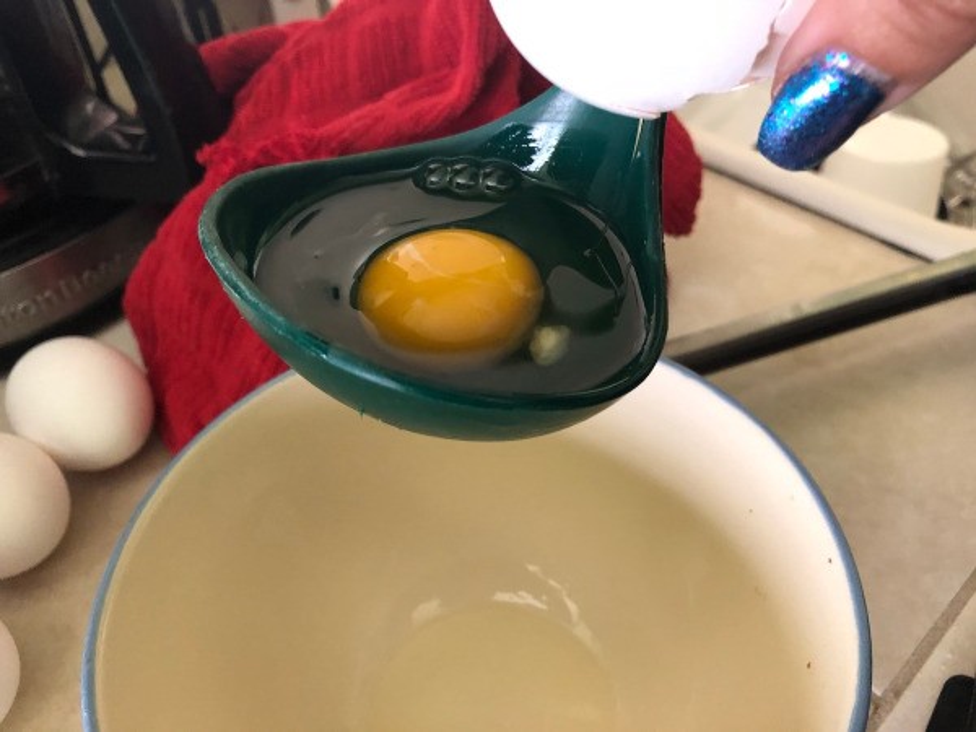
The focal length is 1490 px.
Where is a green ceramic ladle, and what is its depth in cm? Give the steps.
Position in the image: (503, 143)
Endpoints: (239, 306), (659, 212)
Size in the image = √((659 - 239)² + (306 - 212)²) = 430 px
Real size ≈ 8.9 cm
Distance from the camera = focal length · real size / size in the image = 1490 · 8.9 / 430 = 30.8 cm
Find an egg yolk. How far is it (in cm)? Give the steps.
Position in the image: (451, 293)
Endpoints: (358, 291), (542, 295)
Size in the image = √((542 - 358)² + (295 - 291)²) = 184 px
Real size ≈ 3.8 cm
Distance from the camera = focal length · real size / size in the image = 1490 · 3.8 / 184 = 30.8 cm
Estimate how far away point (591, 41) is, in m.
0.264
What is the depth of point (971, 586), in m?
0.352
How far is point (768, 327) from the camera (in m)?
0.395
